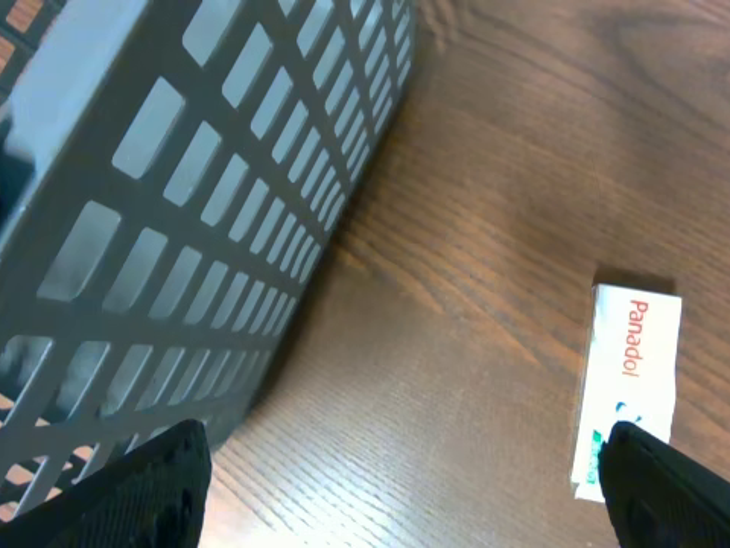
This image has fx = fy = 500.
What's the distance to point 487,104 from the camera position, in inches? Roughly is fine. 15 inches
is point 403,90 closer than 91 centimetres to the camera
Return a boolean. true
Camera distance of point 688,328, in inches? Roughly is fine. 12 inches
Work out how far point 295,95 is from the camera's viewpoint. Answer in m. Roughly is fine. 0.20 metres
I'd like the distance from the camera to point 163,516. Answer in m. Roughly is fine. 0.09 metres
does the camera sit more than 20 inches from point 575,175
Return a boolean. false
